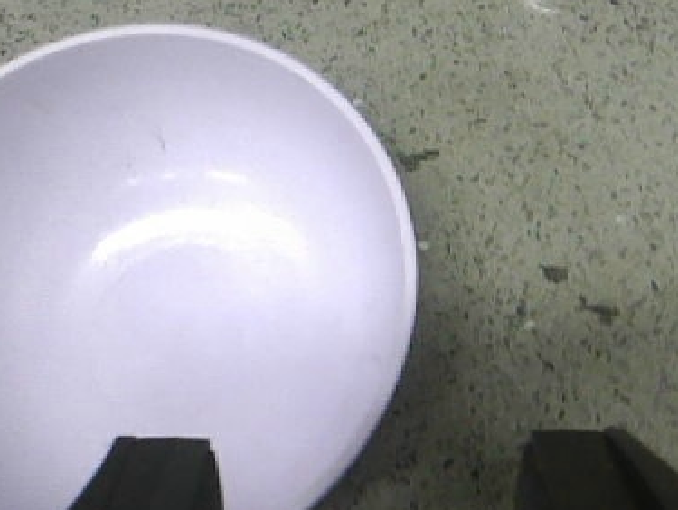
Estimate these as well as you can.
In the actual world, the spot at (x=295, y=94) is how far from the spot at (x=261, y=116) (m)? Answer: 0.017 meters.
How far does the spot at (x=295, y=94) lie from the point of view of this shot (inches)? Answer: 9.0 inches.
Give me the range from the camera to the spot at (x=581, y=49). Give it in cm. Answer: 28.6 centimeters.
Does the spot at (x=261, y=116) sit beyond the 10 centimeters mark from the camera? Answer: Yes.
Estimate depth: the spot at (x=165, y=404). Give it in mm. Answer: 245 millimeters.
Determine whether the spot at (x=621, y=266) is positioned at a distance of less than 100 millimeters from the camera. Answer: No.
